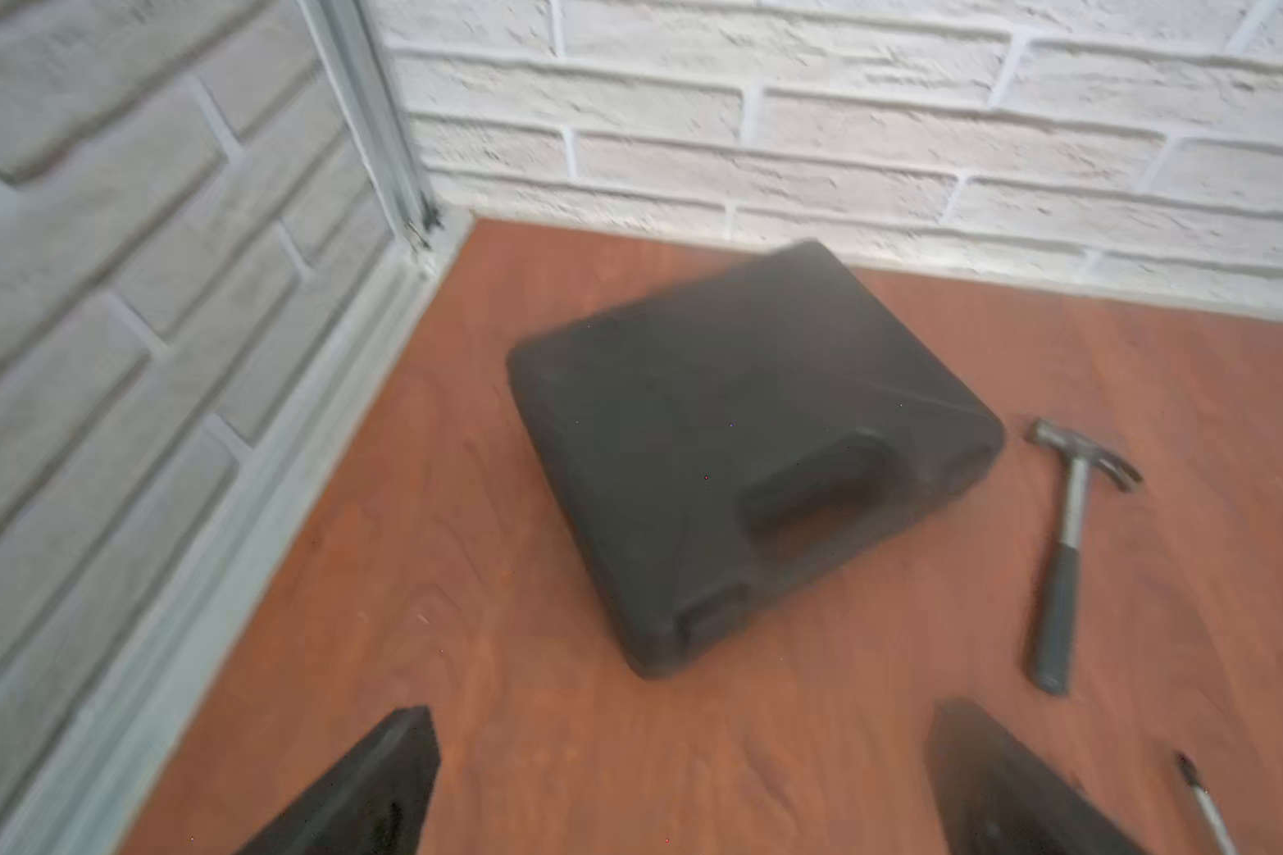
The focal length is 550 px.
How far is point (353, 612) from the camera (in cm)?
30.2
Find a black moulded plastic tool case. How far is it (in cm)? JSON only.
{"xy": [728, 447], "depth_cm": 28.8}
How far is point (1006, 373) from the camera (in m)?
0.42
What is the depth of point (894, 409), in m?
0.30
